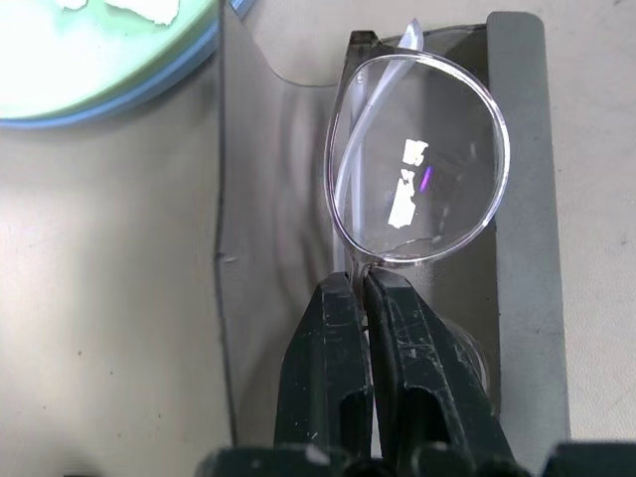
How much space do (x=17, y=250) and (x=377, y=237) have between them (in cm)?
16.9

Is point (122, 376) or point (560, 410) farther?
point (122, 376)

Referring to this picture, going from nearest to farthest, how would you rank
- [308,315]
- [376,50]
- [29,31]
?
[308,315], [376,50], [29,31]

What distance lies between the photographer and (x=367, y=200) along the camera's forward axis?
0.121 metres

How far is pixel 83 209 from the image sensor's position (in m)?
0.173

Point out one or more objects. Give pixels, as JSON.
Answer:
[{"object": "glasses", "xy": [421, 175]}]

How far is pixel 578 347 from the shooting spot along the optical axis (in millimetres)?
140

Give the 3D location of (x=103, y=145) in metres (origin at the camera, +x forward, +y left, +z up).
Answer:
(0.170, 0.096, 0.043)

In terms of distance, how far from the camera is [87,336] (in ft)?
0.560

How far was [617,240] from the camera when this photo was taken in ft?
0.458

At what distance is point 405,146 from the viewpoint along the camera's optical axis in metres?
0.121

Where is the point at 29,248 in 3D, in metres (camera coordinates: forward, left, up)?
(0.178, 0.135, -0.003)

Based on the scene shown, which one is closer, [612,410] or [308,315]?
[308,315]

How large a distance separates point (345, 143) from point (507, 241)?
6.0 cm

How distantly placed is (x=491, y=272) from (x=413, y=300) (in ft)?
0.197

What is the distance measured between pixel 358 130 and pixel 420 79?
0.024 m

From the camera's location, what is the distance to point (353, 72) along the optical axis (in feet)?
0.382

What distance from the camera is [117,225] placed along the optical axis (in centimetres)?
17.1
